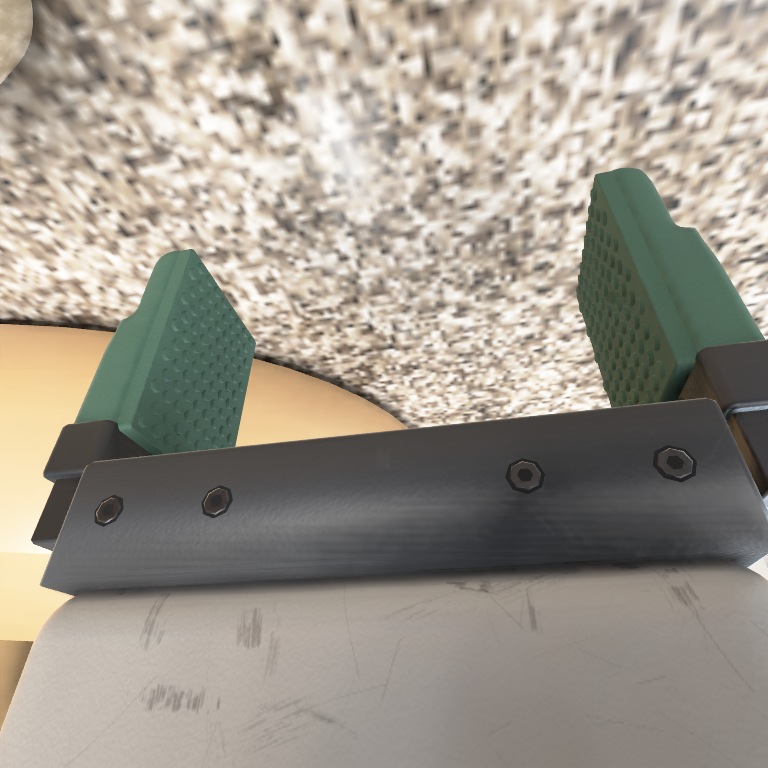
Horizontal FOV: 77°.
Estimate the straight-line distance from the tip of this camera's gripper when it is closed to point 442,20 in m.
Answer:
0.07

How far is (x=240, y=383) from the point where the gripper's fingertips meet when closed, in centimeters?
5.3

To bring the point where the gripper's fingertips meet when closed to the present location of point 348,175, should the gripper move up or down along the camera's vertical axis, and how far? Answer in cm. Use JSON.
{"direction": "up", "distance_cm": 4.3}

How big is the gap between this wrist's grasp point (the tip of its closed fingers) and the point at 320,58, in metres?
0.07

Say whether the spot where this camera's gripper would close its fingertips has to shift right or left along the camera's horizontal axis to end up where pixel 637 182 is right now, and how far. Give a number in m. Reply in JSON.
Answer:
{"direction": "right", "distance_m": 0.049}

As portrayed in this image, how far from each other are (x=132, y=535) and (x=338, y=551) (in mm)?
31

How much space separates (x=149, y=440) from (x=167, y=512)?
31 millimetres

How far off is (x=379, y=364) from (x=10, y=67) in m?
0.18

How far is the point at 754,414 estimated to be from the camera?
0.222 ft

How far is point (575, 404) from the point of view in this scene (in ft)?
0.94

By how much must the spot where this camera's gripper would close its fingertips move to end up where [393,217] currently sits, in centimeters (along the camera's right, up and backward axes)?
(0.1, 3.3, -5.3)

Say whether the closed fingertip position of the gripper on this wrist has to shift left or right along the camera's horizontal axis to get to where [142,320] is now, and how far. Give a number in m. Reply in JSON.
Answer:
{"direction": "left", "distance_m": 0.057}

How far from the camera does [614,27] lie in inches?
5.17

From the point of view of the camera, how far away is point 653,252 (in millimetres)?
87

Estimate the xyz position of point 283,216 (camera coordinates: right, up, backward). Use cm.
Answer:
(-3.8, 6.3, -18.1)

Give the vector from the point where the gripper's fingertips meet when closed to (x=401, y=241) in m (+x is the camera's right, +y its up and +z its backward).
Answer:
(0.004, 0.026, -0.062)

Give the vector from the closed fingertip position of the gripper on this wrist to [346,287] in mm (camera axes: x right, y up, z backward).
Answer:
(-19, 12, -82)

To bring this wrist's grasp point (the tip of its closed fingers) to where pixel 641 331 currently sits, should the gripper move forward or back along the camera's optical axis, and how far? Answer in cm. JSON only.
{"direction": "back", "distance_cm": 4.2}

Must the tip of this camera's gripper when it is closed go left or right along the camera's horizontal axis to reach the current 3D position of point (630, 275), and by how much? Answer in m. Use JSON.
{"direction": "right", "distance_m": 0.043}

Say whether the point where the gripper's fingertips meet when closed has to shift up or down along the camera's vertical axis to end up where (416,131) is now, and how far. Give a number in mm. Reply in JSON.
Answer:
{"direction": "up", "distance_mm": 51}
